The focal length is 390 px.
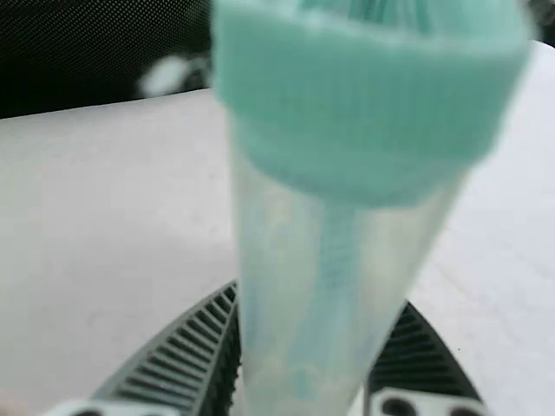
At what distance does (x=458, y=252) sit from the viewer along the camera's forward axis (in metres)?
0.287

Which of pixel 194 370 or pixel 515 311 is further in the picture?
pixel 515 311

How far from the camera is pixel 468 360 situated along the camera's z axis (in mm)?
232

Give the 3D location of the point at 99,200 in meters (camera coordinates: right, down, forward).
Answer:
(-0.144, -0.008, 0.319)

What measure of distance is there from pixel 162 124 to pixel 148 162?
59mm

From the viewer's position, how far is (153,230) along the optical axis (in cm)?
29.8

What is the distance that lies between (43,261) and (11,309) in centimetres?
3.9

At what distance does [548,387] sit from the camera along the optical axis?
22.1 centimetres

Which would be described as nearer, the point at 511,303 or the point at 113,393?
the point at 113,393

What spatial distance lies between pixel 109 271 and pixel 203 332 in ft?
0.647

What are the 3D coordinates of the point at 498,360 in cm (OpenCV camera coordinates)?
(13.0, 8.8, 23.2)

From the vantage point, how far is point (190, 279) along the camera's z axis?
0.268m

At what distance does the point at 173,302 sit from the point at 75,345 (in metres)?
0.060

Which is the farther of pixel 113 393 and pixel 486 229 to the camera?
pixel 486 229

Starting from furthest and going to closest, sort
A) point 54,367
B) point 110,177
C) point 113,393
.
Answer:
point 110,177, point 54,367, point 113,393

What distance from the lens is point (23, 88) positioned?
423 mm

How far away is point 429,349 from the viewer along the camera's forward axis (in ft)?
0.313

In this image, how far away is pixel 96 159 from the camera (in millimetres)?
355

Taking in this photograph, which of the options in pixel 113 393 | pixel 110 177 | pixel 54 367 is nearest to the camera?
pixel 113 393

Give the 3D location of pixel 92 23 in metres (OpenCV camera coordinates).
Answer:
(-0.185, -0.187, 0.394)

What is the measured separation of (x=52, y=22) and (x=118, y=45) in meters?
0.063

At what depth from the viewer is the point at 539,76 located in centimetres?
48.2

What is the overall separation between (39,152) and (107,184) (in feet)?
0.278
